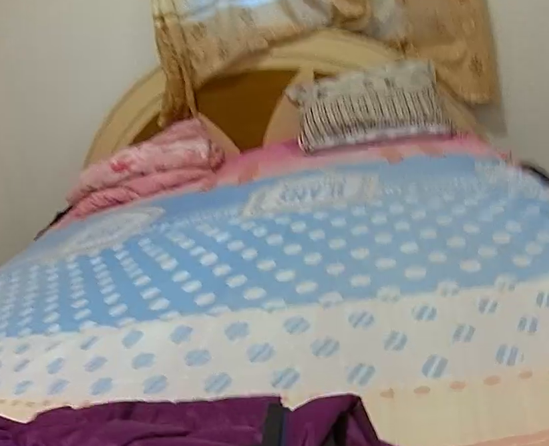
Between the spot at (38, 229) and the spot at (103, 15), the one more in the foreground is the spot at (103, 15).
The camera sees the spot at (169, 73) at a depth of 1.70 m.
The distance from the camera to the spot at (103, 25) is 1.74 m.
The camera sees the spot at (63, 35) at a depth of 1.78 m.
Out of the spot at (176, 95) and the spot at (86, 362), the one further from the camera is the spot at (176, 95).
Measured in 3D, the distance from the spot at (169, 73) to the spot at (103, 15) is 0.54 m.
